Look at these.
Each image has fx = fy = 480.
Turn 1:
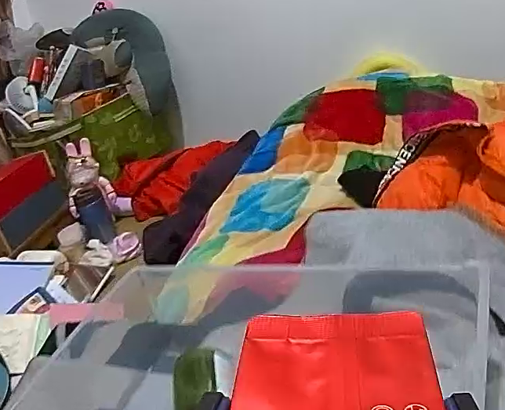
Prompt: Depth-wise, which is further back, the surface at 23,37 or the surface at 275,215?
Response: the surface at 23,37

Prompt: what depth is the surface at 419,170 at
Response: ~1.8 feet

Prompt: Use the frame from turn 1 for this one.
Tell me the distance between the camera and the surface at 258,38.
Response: ~6.0 feet

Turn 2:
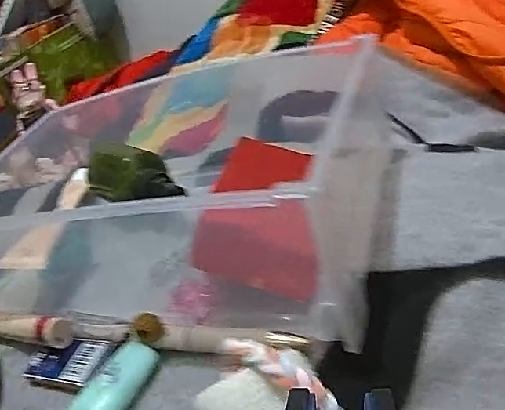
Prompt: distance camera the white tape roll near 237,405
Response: ~0.5 feet

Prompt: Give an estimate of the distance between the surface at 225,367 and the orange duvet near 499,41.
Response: ~1.4 feet

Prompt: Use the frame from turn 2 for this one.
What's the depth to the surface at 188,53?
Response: ~2.9 feet

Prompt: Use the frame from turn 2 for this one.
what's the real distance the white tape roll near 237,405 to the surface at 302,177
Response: ~0.5 feet

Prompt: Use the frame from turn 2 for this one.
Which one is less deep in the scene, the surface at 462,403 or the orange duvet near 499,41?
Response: the surface at 462,403

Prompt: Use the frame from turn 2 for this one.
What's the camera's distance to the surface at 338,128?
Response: ~0.6 feet

